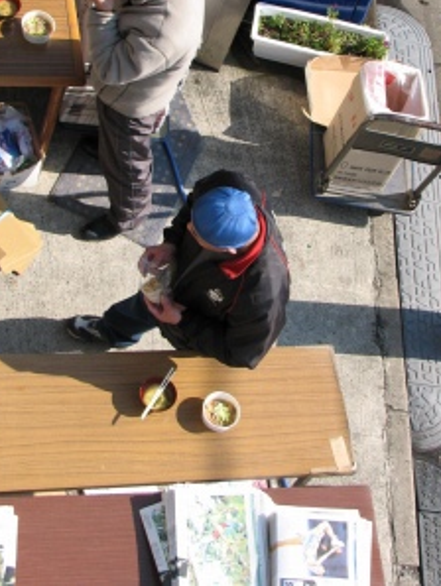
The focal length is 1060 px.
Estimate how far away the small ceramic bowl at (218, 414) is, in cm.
453.5
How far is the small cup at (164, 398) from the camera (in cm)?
450.8
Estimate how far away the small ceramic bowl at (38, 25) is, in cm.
544.1
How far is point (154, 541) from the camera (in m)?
4.121
